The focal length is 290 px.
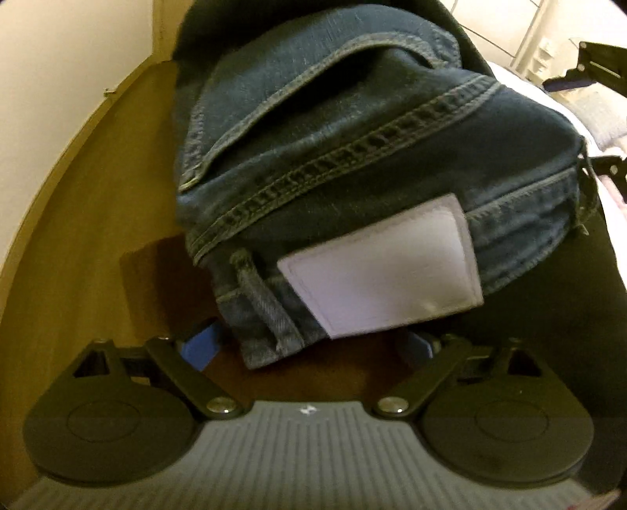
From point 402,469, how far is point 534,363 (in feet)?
0.19

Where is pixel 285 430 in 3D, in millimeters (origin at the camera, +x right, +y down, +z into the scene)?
(-6, 38, 56)

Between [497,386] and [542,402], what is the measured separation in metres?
0.01

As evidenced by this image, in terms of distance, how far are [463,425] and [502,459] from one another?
13 millimetres

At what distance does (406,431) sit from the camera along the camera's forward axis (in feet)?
0.17

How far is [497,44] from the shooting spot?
57.75 inches

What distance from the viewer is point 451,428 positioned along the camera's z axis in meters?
0.05

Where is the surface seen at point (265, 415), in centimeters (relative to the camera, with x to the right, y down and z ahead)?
(-1.1, 3.7, 6.1)

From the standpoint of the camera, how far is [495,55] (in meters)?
1.52

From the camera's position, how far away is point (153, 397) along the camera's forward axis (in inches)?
2.29

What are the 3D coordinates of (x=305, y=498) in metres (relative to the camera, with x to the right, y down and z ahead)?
(-0.001, 0.042, 0.038)

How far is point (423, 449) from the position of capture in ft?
0.15

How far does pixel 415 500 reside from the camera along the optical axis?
0.116 feet

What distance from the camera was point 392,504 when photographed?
0.116 feet

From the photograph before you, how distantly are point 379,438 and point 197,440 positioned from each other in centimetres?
3.8

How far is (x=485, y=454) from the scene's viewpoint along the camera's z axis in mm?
41
